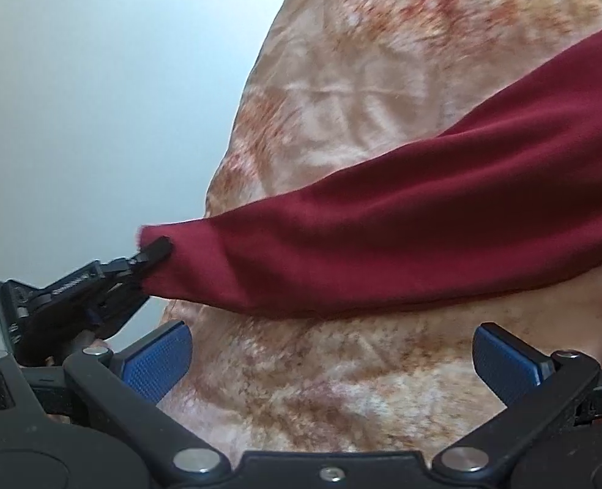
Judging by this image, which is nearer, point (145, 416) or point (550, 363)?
point (145, 416)

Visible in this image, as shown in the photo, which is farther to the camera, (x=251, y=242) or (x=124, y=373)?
(x=251, y=242)

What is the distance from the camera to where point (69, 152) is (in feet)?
3.45

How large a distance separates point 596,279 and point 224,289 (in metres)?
0.30

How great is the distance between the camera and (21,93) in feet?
3.12

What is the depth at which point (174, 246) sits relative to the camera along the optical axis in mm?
442

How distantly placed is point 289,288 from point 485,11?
0.847ft

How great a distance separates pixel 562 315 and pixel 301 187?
0.734 ft

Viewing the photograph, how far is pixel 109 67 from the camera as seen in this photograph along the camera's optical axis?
1.06 metres

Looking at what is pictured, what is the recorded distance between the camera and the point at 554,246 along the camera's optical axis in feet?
0.76

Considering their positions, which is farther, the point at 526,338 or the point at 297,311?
the point at 297,311

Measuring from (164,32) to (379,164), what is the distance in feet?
3.35

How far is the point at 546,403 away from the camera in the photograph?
70 mm

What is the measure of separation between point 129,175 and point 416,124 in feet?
3.23

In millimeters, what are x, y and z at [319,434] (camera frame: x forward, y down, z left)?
(314, 137, -11)

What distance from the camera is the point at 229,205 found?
1.590 feet

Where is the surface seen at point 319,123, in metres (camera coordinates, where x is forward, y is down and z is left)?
(0.398, -0.106, -0.016)

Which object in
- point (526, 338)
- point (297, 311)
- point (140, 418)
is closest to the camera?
point (140, 418)

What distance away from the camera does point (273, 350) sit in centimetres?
37.2

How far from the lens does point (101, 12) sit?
1.01 meters

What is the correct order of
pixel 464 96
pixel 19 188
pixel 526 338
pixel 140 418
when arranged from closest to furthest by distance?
pixel 140 418, pixel 526 338, pixel 464 96, pixel 19 188

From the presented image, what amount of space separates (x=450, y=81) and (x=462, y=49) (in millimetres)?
26

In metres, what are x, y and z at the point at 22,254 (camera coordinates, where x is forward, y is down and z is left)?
(1.034, 0.037, 0.712)
